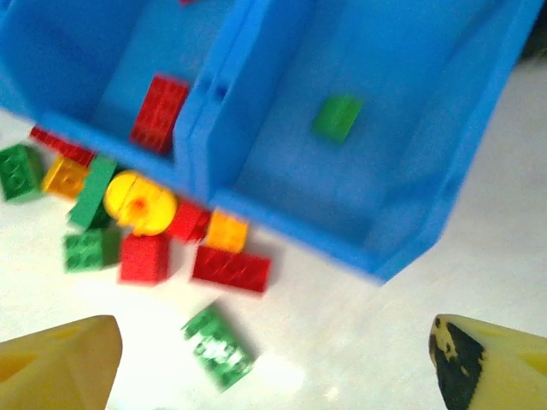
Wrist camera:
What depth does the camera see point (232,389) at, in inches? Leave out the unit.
11.6
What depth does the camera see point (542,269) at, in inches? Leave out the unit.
11.2
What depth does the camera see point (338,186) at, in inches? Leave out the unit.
11.7
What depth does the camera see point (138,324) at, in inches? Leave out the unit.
12.0
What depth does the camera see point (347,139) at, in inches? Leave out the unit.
11.8
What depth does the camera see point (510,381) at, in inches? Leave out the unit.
2.5
